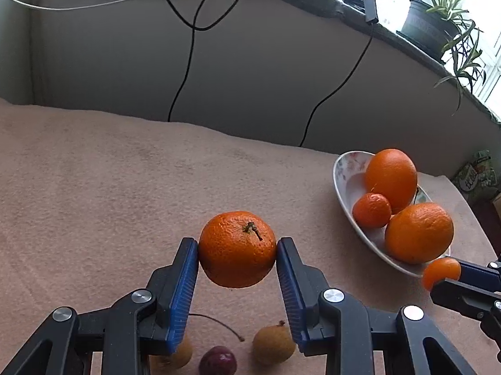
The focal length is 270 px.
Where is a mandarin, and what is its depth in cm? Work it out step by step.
Pixel: (238, 248)
Opposite edges: (198, 249), (276, 249)
Apparent size = 276 - 198 = 78 px
Real size ~ 3.4 cm
Distance from the camera = focal length * real size / apparent size = 270 * 3.4 / 78 = 11.8 cm
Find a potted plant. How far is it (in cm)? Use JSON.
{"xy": [440, 12], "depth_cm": 37.7}
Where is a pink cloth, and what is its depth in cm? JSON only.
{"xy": [75, 200], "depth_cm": 18.5}
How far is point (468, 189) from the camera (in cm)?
67.1
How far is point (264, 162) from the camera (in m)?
0.295
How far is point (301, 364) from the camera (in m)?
0.146
